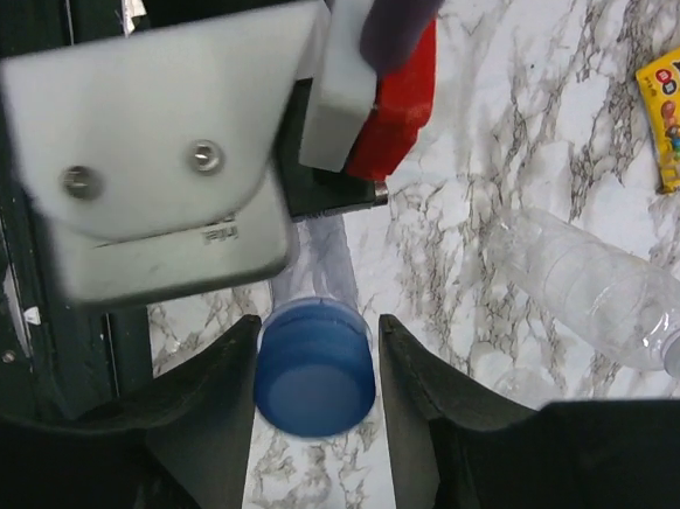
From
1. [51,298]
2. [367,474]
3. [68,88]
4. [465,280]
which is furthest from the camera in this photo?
[367,474]

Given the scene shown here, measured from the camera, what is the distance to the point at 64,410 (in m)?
0.409

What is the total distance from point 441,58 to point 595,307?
0.213m

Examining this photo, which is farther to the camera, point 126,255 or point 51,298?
point 51,298

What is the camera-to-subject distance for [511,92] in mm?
372

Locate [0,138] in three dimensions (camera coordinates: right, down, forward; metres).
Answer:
(-0.242, -0.083, 0.324)

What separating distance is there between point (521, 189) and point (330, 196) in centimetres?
36.3

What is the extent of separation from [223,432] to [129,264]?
0.037 meters

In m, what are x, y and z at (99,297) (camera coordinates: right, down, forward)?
(-0.043, 0.008, 0.081)

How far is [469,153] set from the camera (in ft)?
1.262

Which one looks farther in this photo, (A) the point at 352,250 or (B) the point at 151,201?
(A) the point at 352,250

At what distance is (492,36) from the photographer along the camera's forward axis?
0.354 meters

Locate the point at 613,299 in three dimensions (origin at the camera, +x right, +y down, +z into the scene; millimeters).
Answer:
(164, 27, 272)

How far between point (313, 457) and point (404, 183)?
0.297 m

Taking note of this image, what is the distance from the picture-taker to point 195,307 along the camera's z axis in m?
0.394

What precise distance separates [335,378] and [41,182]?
0.077 meters

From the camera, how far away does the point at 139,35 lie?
7.9 cm

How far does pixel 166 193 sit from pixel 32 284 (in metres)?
0.362

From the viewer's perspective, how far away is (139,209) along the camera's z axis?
0.258 ft

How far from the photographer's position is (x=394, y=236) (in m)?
0.400

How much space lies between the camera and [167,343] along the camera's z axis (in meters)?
0.402

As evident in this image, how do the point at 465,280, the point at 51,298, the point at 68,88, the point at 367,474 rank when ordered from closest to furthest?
the point at 68,88
the point at 51,298
the point at 465,280
the point at 367,474
